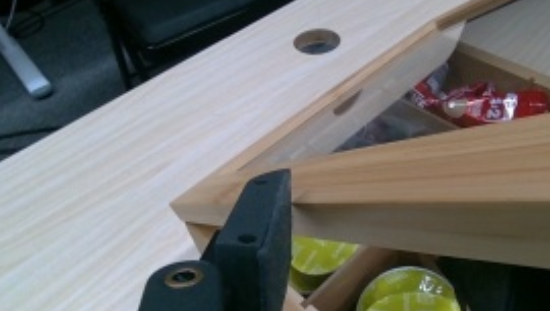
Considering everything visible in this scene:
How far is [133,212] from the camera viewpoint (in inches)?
13.49

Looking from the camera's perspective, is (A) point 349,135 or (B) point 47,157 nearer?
(A) point 349,135

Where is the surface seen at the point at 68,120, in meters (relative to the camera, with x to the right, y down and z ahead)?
(-0.639, -0.105, 1.490)

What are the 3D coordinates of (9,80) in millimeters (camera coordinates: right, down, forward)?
(-922, -260, 1704)

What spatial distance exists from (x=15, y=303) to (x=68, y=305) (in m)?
0.036

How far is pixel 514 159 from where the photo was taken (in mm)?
74

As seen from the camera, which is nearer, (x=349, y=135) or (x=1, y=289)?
(x=349, y=135)

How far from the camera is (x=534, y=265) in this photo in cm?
6.8

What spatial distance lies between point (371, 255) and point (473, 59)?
11.63 inches

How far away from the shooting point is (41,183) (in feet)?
1.245

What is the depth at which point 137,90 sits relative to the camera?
1.494ft

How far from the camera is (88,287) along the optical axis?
11.90 inches

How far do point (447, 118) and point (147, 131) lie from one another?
0.261 metres

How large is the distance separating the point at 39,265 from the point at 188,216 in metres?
0.152

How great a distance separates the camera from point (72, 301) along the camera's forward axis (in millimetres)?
297

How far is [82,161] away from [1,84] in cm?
153.6

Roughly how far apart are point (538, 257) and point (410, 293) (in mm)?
147

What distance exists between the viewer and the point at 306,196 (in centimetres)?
11.7

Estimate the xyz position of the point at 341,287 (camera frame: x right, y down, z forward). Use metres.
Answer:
(0.032, 0.063, 0.204)

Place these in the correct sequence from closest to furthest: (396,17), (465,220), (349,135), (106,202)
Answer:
1. (465,220)
2. (349,135)
3. (106,202)
4. (396,17)

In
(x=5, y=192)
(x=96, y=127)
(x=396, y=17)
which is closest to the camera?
(x=5, y=192)

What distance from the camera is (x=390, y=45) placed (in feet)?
1.482

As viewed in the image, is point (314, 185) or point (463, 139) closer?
point (463, 139)
